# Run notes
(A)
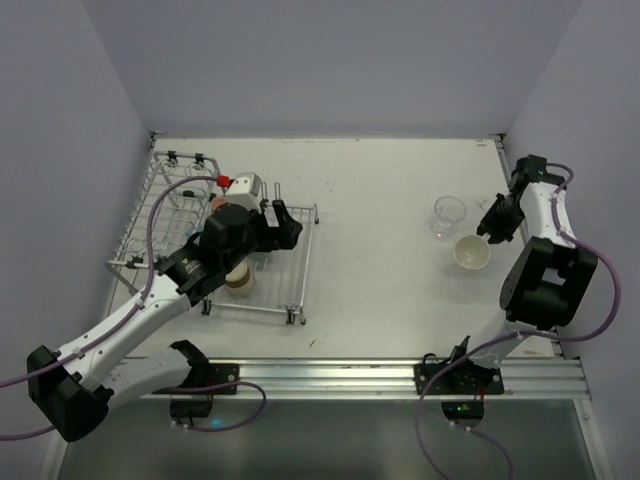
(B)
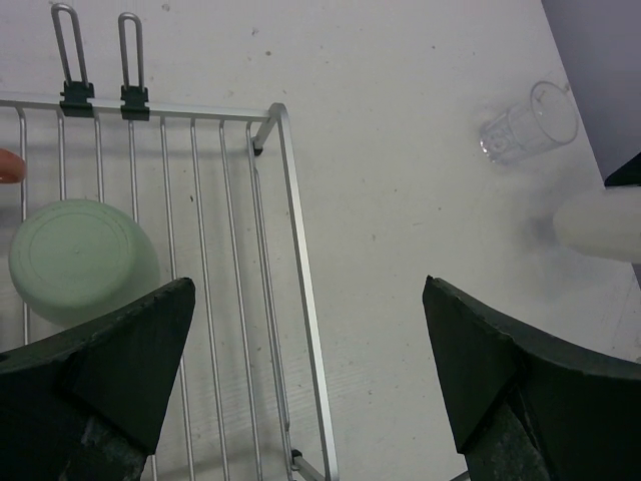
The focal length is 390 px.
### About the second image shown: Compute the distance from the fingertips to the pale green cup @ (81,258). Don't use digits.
Eleven centimetres.

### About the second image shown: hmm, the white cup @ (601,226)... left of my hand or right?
Right.

